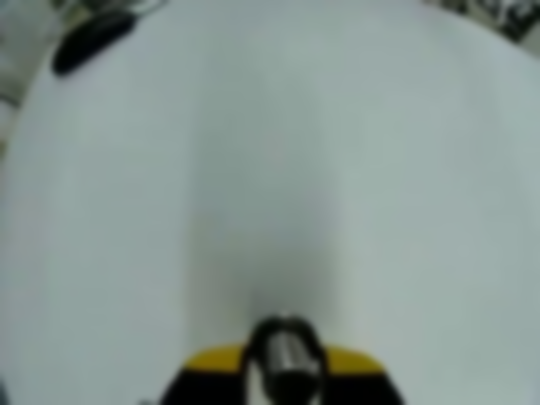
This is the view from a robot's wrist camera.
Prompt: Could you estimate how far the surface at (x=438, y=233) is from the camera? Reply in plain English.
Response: The camera is 14.6 centimetres from the surface at (x=438, y=233).

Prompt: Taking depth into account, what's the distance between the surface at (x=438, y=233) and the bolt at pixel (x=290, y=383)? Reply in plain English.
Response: My estimate is 13.7 centimetres.

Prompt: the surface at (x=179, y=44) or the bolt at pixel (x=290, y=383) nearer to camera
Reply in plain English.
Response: The bolt at pixel (x=290, y=383) is closer.

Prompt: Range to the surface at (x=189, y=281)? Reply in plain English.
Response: That's 13.8 centimetres.

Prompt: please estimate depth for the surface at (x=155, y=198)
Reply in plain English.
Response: Maybe 15.3 centimetres.

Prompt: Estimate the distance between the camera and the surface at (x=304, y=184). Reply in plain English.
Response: I'd say 15.5 centimetres.

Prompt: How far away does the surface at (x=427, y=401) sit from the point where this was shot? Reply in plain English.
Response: About 11.1 centimetres.

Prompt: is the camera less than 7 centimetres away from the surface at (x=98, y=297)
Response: no

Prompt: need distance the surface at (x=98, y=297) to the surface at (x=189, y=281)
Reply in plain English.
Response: Best guess: 6.7 centimetres.

